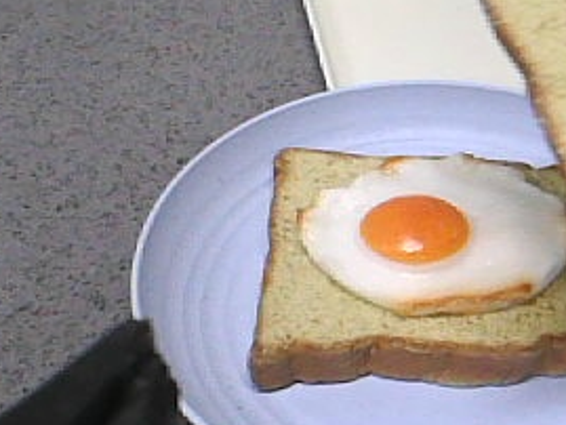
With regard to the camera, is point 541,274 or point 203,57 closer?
point 541,274

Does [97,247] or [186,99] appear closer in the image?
[97,247]

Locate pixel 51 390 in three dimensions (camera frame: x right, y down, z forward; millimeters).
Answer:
(-21, 16, 98)

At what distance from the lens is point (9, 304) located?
0.42 metres

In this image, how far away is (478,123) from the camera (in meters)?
0.46

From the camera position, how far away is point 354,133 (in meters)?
0.46

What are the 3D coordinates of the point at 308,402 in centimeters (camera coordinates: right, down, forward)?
(0.9, 6.7, 36.7)

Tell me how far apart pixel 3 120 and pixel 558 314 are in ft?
0.95

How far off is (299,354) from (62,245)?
5.22 inches

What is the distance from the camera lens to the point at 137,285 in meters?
0.38

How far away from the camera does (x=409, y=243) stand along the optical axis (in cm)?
37.8

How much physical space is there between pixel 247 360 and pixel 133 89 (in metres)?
0.20

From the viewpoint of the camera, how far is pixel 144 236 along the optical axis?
396 mm

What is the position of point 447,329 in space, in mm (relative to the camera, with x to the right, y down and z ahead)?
(58, 41, 362)

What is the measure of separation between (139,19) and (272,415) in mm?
292

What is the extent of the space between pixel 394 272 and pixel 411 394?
4.4cm

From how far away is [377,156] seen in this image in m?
0.43

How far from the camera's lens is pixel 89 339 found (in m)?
0.41

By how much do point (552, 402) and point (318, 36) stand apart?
9.68 inches

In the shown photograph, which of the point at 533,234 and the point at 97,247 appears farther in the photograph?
the point at 97,247

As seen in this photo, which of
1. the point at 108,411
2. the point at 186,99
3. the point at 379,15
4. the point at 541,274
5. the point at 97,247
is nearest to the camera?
the point at 108,411

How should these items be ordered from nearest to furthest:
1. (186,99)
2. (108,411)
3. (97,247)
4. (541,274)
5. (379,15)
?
(108,411), (541,274), (97,247), (186,99), (379,15)

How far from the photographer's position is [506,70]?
52.5 cm
